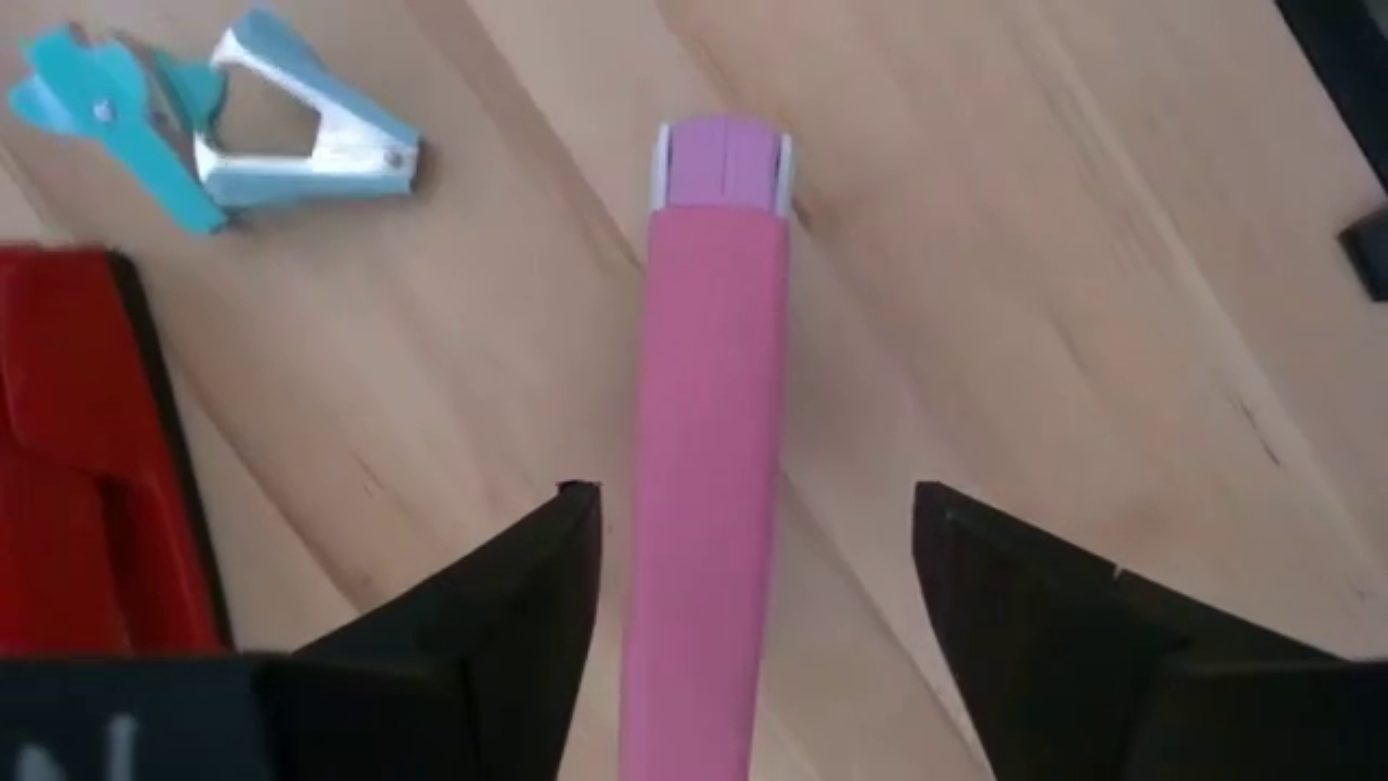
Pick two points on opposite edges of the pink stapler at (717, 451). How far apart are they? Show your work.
Real size ≈ 3.0 cm
Edges: (639, 446), (778, 455)
Size in pixels = sqrt((778 - 639)^2 + (455 - 446)^2) = 139 px
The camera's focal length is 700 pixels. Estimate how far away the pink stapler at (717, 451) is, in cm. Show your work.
Depth = focal length * real size / size in pixels = 700 * 3.0 / 139 = 15.1 cm
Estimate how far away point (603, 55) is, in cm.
20.6
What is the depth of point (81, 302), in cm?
19.0
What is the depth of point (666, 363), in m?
0.155
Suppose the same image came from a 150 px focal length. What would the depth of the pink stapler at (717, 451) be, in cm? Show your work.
Depth = focal length * real size / size in pixels = 150 * 3.0 / 139 = 3.2 cm
